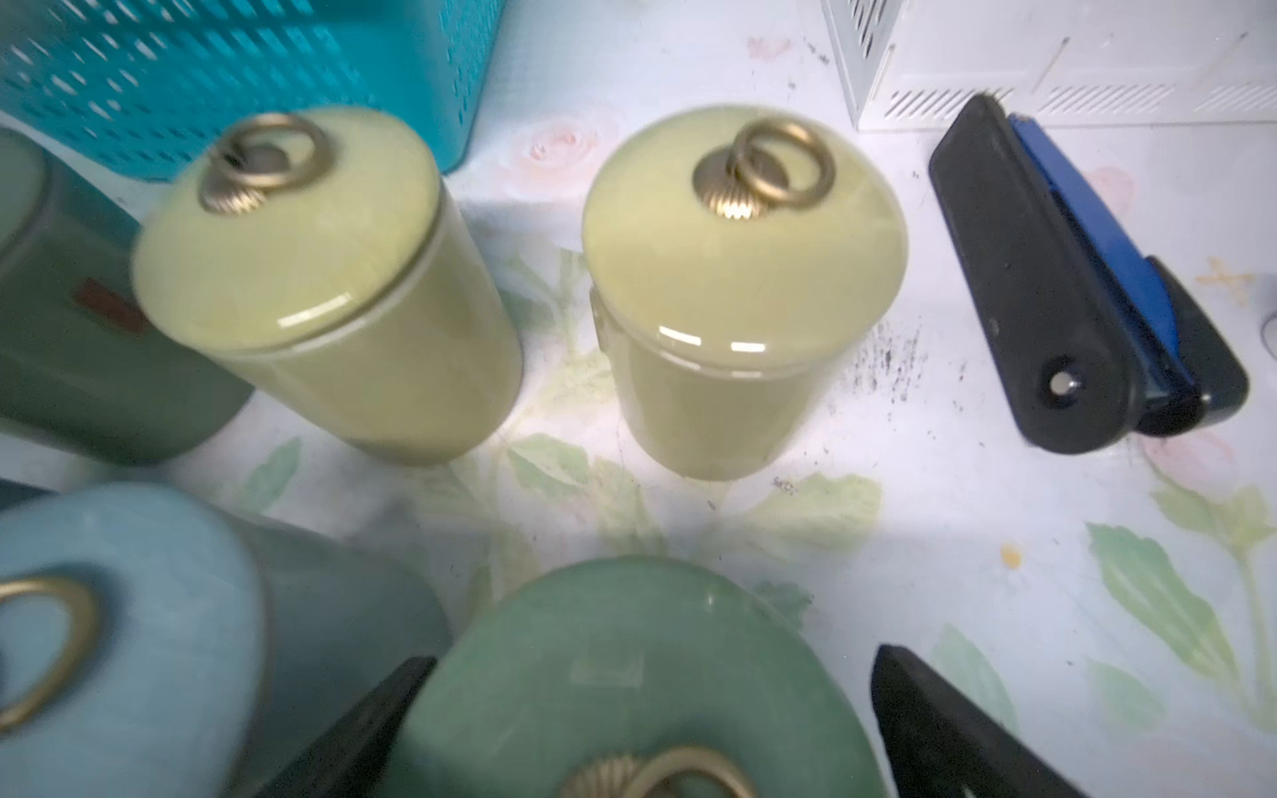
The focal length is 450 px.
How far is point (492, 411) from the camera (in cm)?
17.7
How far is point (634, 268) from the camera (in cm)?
11.0
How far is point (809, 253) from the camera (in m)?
0.103
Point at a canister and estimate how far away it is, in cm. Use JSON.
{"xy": [308, 264], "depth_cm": 11.2}
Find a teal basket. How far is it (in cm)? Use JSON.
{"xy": [130, 78], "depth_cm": 20.1}
